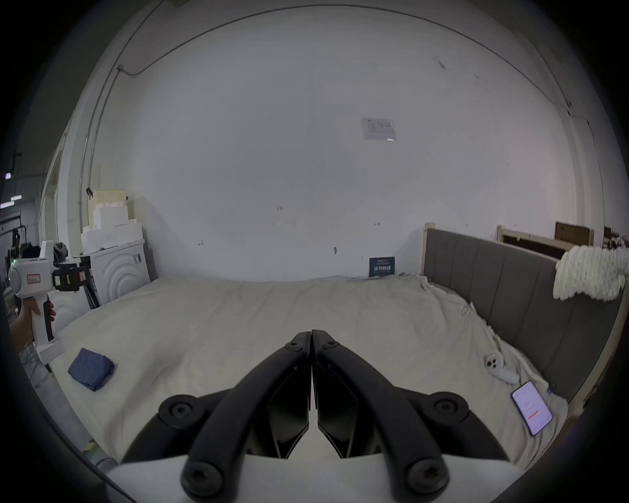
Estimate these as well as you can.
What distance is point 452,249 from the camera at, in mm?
738mm
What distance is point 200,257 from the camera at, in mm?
1247mm
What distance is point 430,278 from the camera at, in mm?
938mm
